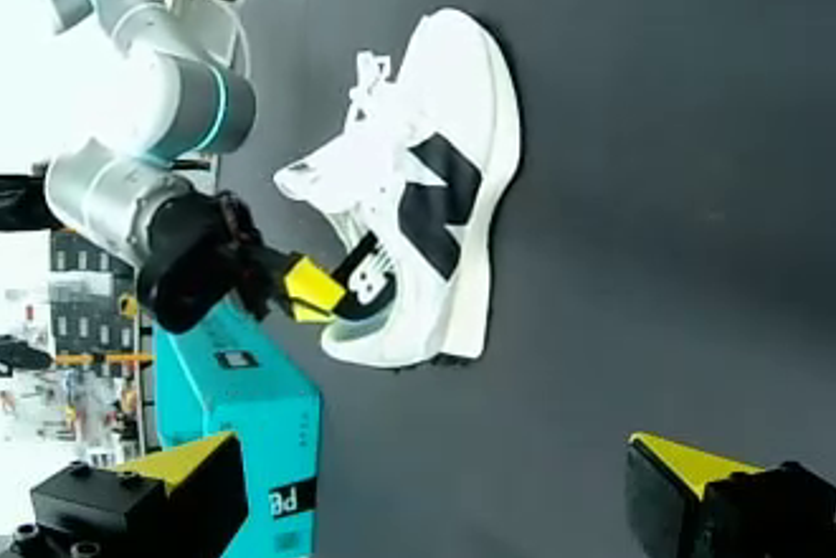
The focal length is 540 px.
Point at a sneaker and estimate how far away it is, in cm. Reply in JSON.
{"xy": [421, 166], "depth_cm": 38.3}
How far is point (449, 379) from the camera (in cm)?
46.1
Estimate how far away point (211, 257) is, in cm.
39.7
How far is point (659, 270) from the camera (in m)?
0.31
